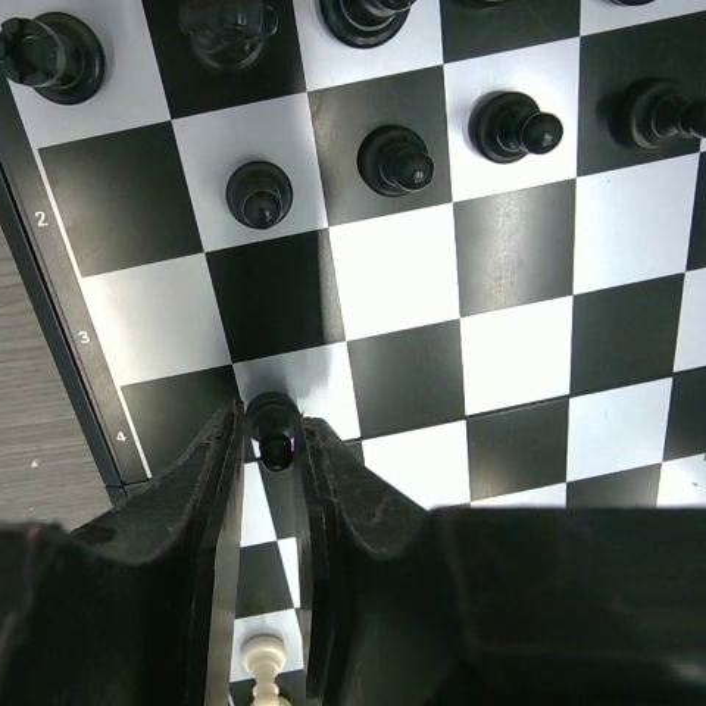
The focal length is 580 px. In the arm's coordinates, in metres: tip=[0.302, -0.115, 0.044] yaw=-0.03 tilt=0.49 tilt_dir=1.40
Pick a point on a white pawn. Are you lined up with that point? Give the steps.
White pawn: pixel (264, 653)
Going straight down, the gripper lands at: (269, 420)
Error right in the picture ≈ -0.003 m
Error up in the picture ≈ -0.100 m
Picture right, in the arm's axes = (cos(yaw), sin(yaw)) = (cos(-0.03), sin(-0.03)) = (1.000, -0.030)
Picture up, in the arm's axes = (-sin(yaw), cos(yaw)) = (0.030, 1.000)
Move = error right × picture right + error up × picture up = -0.003 × (1.000, -0.030) + (-0.100) × (0.030, 1.000) = (-0.006, -0.100) m
Target = tip + move = (0.302, -0.115) + (-0.006, -0.100) = (0.296, -0.215) m
Distance to move = √((-0.006)² + (-0.100)²) = 0.100 m
Lined up (within 0.02 m)? 0.100 ≥ 0.02, so no
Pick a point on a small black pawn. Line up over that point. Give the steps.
Small black pawn: pixel (509, 128)
Going straight down, the gripper lands at: (269, 420)
Error right in the picture ≈ 0.053 m
Error up in the picture ≈ 0.072 m
Picture right, in the arm's axes = (cos(yaw), sin(yaw)) = (cos(-0.03), sin(-0.03)) = (1.000, -0.030)
Picture up, in the arm's axes = (-sin(yaw), cos(yaw)) = (0.030, 1.000)
Move = error right × picture right + error up × picture up = 0.053 × (1.000, -0.030) + 0.072 × (0.030, 1.000) = (0.055, 0.070) m
Target = tip + move = (0.302, -0.115) + (0.055, 0.070) = (0.357, -0.045) m
Distance to move = √(0.055² + 0.070²) = 0.089 m
Lined up already (within 0.02 m)? 0.089 ≥ 0.02, so no
